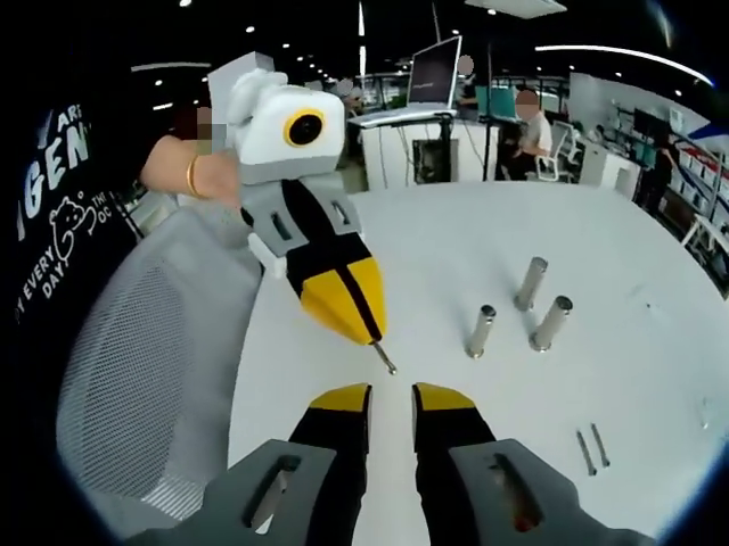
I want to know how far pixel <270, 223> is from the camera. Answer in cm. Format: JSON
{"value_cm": 13.5}
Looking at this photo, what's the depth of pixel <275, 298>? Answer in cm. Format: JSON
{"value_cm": 30.2}
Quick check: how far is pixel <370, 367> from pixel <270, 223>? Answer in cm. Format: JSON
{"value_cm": 15.6}
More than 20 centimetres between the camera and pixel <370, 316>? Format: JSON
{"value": false}
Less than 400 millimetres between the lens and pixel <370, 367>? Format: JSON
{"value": true}
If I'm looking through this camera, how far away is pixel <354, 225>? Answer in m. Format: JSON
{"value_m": 0.161}
